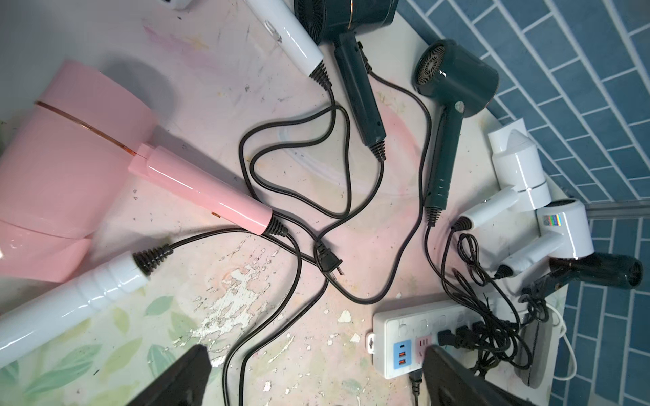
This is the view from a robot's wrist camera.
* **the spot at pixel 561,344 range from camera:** 589 millimetres
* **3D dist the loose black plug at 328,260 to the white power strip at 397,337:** 148 millimetres
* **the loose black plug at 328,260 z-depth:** 290 millimetres
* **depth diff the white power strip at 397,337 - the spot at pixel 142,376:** 94 millimetres
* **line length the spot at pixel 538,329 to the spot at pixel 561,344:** 239 millimetres
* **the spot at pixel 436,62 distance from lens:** 339 millimetres
